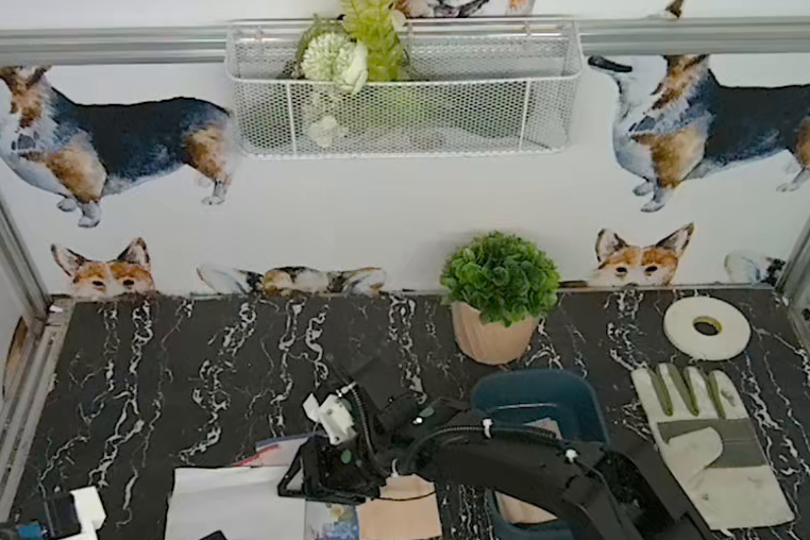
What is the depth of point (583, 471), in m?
0.64
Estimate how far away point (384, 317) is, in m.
1.22
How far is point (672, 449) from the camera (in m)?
1.04
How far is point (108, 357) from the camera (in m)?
1.17
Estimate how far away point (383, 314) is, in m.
1.23
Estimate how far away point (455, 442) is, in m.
0.76
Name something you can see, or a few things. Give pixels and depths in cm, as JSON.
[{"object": "aluminium frame post", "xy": [12, 249], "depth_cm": 115.4}, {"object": "beige ribbed plant pot", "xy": [487, 343], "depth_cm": 110.3}, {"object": "green artificial potted plant", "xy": [510, 280], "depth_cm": 101.6}, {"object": "white tape roll", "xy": [678, 327], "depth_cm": 119.4}]
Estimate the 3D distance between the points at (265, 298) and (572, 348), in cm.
48.2
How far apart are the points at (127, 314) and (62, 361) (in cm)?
12.5
